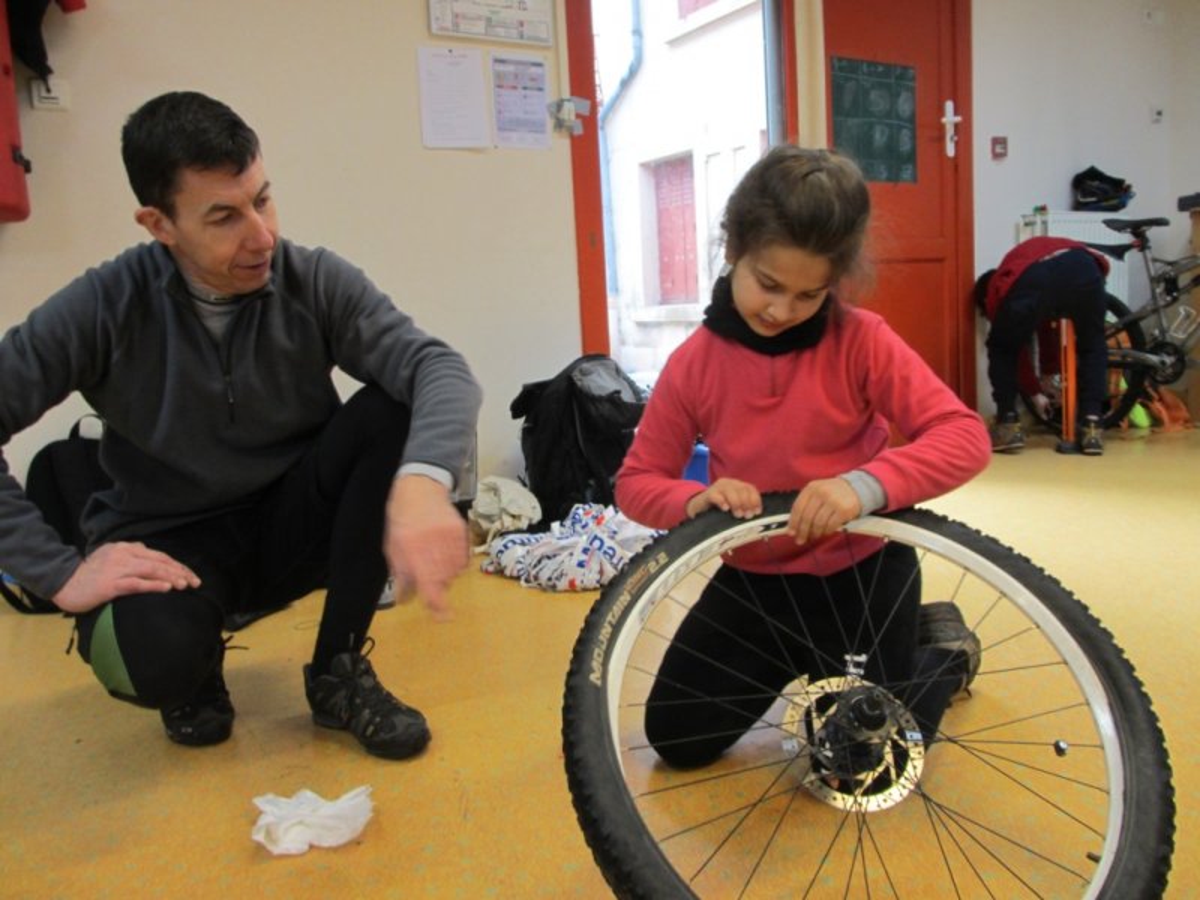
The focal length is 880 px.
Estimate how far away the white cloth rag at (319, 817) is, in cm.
107.5
